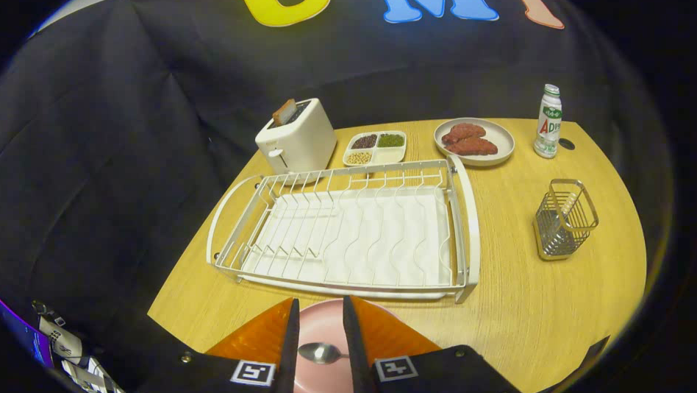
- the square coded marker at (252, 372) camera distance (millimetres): 54
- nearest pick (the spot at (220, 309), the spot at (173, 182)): spot at (220, 309)
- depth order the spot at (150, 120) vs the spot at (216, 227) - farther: spot at (150, 120)
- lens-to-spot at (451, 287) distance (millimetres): 221
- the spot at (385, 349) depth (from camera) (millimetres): 80
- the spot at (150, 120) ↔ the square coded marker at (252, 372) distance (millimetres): 986
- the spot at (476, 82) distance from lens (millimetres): 569
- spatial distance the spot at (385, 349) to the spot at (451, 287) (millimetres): 173
